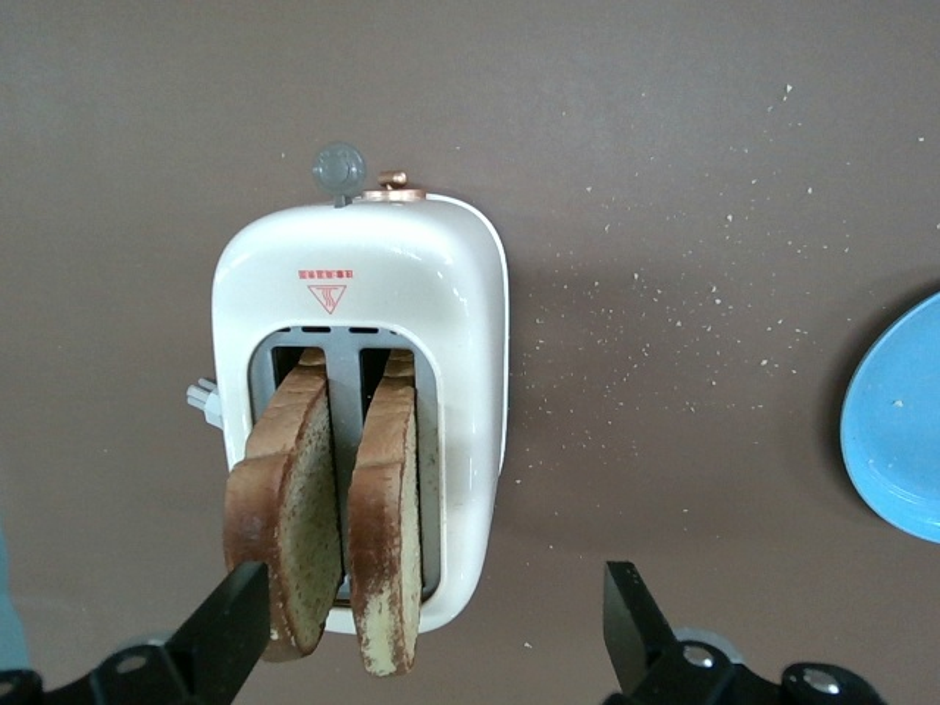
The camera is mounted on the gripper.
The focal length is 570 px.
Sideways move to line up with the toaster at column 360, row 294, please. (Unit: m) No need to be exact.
Left by 0.04 m.
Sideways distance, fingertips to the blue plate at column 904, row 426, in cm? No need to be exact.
Right by 31 cm.
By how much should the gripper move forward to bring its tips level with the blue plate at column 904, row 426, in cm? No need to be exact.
23 cm.
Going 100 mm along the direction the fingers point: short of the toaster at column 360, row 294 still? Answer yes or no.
No.
